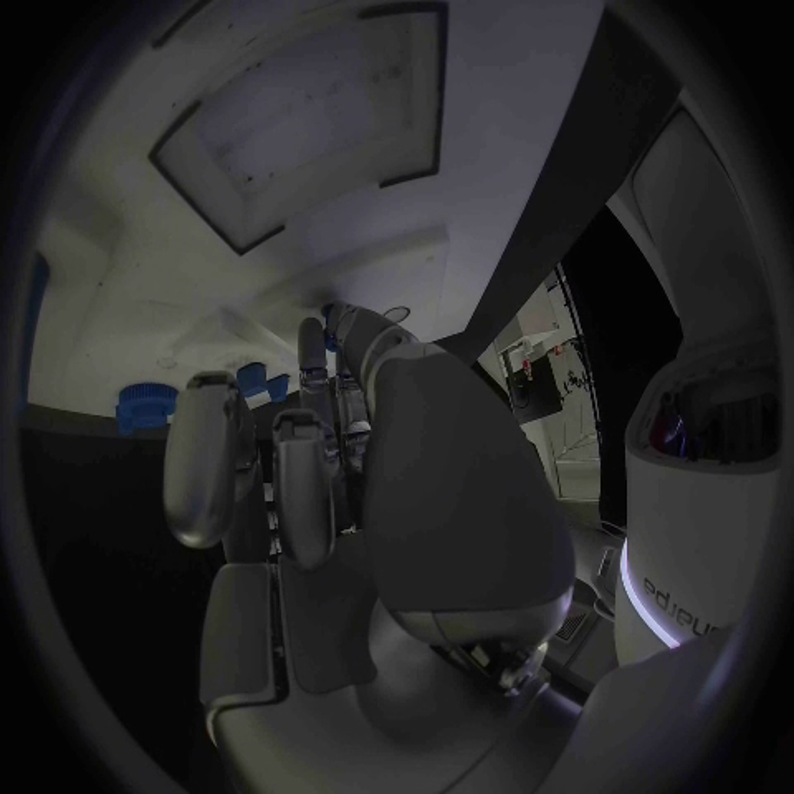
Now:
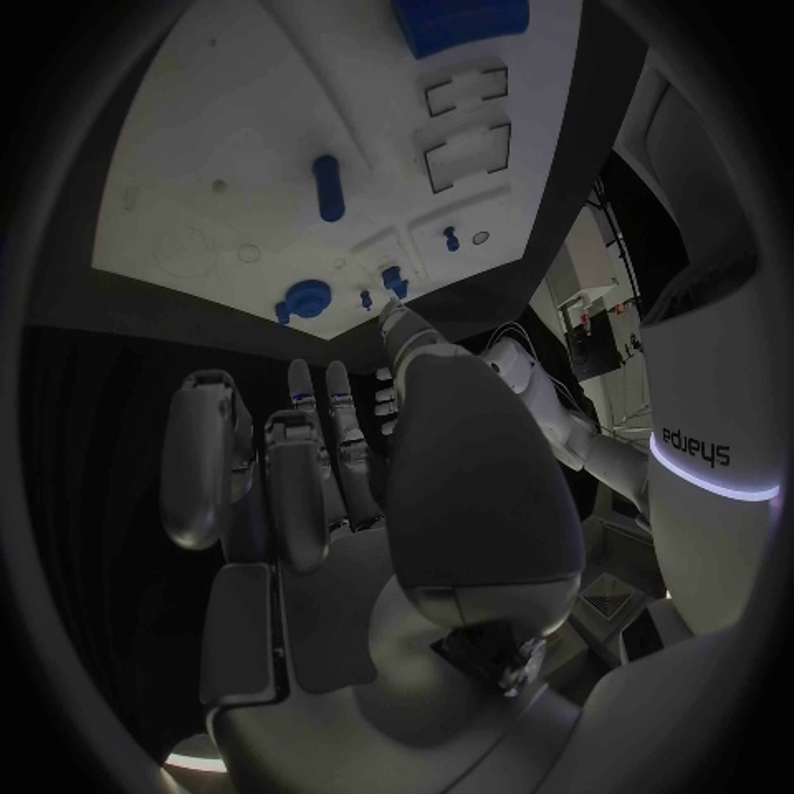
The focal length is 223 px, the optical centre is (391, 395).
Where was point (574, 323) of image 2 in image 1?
[515, 367]
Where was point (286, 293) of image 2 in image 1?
[120, 401]
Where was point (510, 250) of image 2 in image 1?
[447, 324]
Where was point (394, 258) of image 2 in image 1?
[250, 355]
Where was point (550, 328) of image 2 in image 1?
[490, 375]
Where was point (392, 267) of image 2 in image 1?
[252, 364]
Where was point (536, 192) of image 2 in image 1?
[498, 242]
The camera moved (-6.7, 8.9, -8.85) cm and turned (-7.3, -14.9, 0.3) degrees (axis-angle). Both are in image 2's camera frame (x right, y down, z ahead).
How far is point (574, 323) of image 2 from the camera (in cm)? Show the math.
Same point in image 1: (515, 367)
Lens distortion: too large to triangulate
Estimated depth ≈ 138.1 cm
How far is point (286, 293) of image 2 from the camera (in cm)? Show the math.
Same point in image 1: (120, 401)
Lens distortion: too large to triangulate
Estimated depth ≈ 24.4 cm
